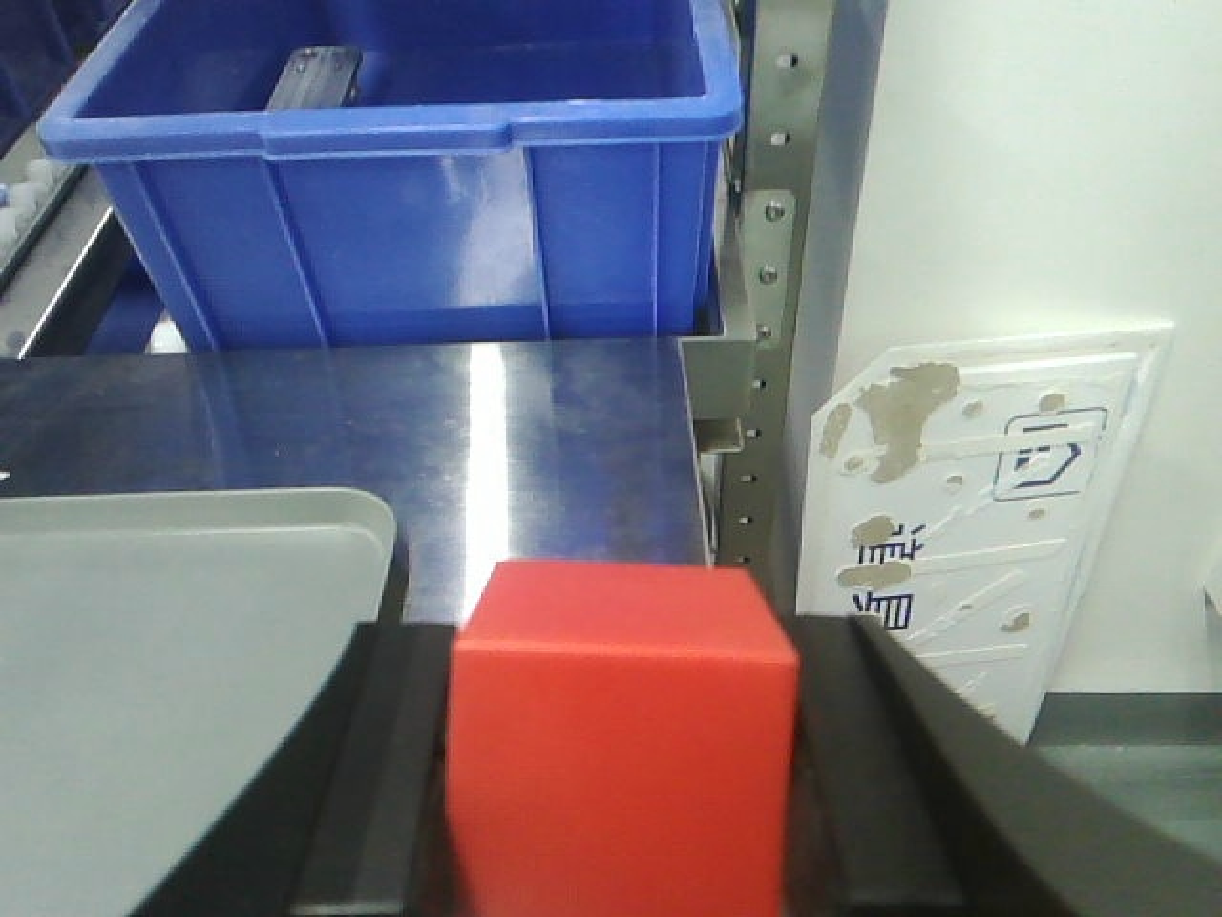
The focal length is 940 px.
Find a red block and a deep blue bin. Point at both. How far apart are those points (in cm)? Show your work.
Red block: at (617, 753), depth: about 8.8 cm
Deep blue bin: at (510, 186), depth: about 49.7 cm
Gap in the image plane: about 16.5 cm
Depth gap = 49.7 - 8.8 = 40.9 cm
Distance = sqrt(gap in the image plane^2 + depth gap^2) = sqrt(16.5^2 + 40.9^2) = 44.1 cm
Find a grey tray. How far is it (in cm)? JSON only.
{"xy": [176, 625], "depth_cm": 39.5}
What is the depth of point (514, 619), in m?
0.093
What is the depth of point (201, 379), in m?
0.543
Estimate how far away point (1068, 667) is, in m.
1.141
